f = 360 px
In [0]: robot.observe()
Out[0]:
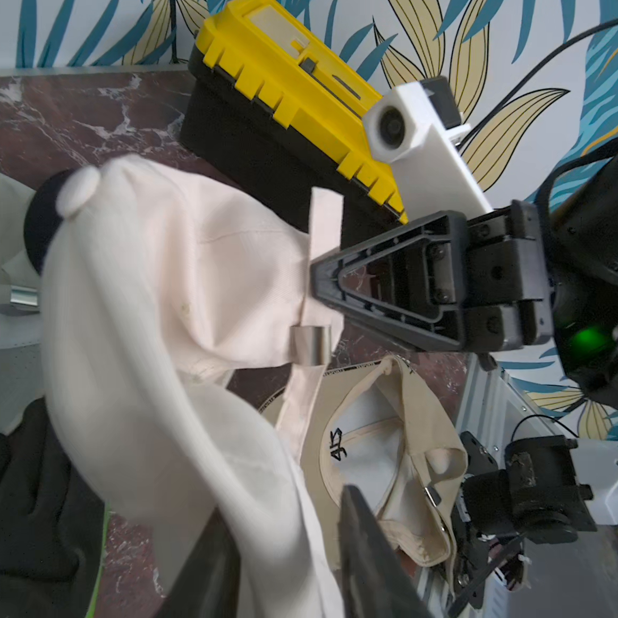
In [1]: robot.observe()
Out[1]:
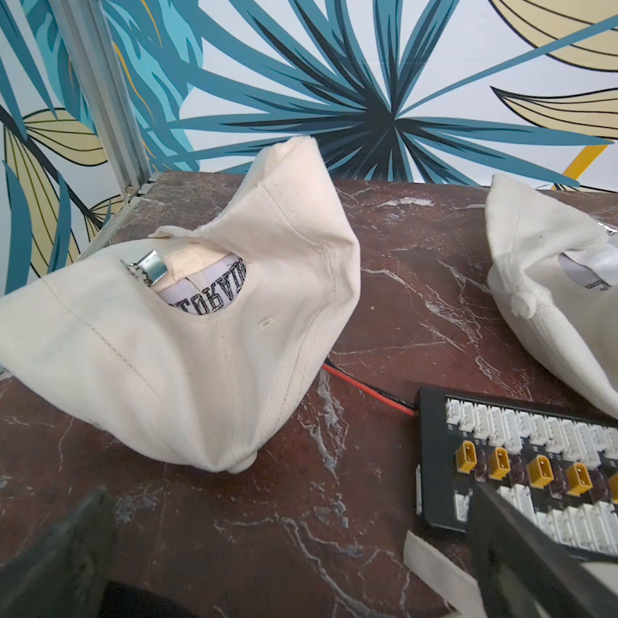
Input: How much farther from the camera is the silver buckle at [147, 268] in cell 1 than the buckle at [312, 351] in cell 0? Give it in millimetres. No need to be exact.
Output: 86 millimeters
